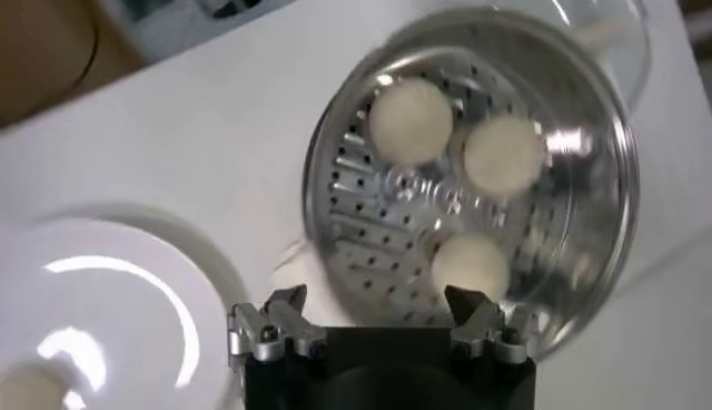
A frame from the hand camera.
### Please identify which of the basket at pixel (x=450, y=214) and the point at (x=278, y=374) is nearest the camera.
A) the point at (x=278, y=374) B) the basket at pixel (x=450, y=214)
A) the point at (x=278, y=374)

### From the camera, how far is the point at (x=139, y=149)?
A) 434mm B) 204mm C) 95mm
A) 434mm

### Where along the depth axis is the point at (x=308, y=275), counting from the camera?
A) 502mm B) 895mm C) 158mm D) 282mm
D) 282mm

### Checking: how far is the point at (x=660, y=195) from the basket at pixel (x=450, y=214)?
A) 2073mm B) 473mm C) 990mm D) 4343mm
B) 473mm

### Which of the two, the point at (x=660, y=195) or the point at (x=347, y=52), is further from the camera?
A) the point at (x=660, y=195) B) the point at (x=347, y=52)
A) the point at (x=660, y=195)

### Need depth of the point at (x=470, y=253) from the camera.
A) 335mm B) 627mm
A) 335mm

